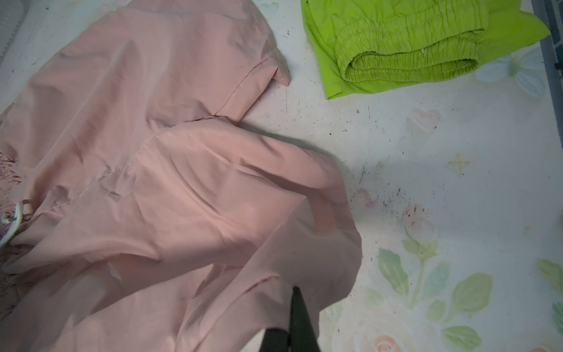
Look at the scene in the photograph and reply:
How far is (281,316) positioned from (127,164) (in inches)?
12.59

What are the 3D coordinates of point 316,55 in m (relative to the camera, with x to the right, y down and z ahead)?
(0.044, -0.171, 0.284)

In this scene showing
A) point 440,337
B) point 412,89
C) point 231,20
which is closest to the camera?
point 440,337

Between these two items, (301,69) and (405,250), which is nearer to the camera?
(405,250)

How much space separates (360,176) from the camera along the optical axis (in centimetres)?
25.9

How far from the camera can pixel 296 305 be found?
7.9cm

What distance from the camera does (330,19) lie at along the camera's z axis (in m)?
0.275

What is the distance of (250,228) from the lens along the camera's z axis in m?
0.227

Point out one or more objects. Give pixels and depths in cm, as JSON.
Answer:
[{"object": "lime-green shorts", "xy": [411, 52], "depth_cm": 25.7}]

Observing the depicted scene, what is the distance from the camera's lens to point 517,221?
0.752ft

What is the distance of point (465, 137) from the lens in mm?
255

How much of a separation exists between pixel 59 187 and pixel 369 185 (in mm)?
429

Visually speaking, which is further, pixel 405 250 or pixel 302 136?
pixel 302 136

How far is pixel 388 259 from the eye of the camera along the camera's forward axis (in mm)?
235

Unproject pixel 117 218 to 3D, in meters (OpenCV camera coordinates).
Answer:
(-0.217, 0.044, 0.255)

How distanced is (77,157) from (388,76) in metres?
0.456

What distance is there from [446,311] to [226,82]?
1.256ft

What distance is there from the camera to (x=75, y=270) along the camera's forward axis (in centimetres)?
24.6
